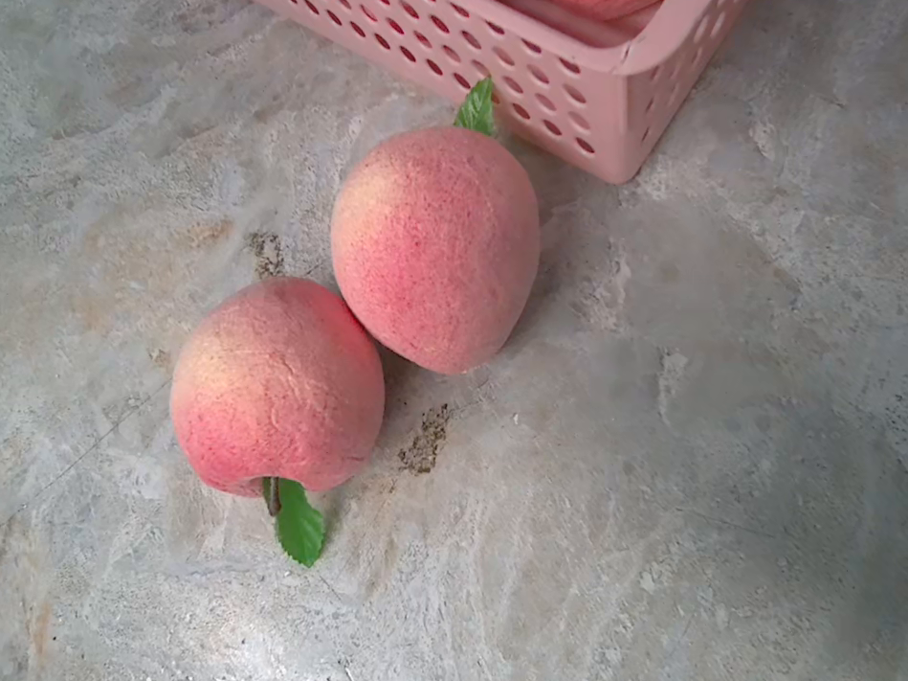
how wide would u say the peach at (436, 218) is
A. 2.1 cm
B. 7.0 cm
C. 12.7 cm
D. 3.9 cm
B.

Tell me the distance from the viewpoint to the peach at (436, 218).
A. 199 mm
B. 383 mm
A.

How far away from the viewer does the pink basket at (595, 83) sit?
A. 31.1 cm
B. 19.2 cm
B.

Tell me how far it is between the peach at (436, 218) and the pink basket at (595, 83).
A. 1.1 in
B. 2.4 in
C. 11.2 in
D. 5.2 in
B.

